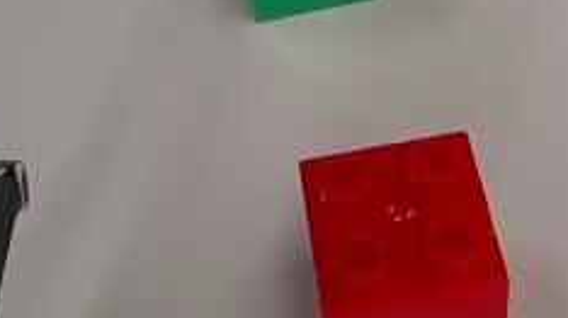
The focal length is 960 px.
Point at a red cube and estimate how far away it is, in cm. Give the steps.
Position in the image: (406, 256)
Edges: (318, 277), (497, 246)
Size in the image = sqrt((497 - 318)^2 + (277 - 246)^2) = 182 px
Physical size ≈ 2.8 cm
Distance from the camera = focal length * physical size / size in the image = 960 * 2.8 / 182 = 14.8 cm
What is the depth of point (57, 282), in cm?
19.6
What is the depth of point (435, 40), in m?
0.224
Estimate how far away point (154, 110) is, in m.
0.220
